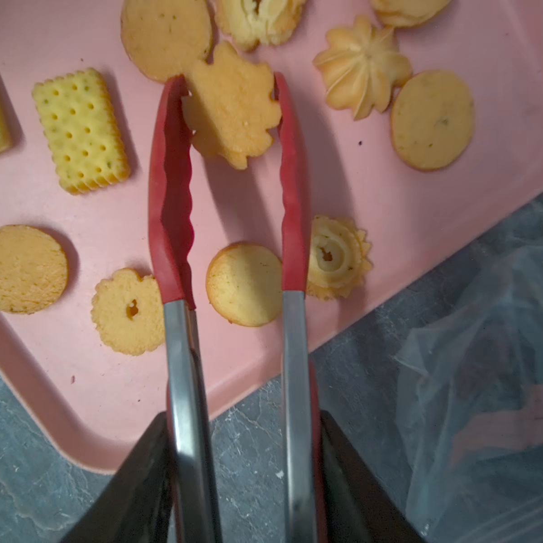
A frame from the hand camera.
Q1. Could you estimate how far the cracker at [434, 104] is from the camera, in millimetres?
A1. 147 mm

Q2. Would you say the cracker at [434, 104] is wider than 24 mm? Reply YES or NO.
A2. YES

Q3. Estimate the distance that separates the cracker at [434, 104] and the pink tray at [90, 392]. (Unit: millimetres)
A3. 221 mm

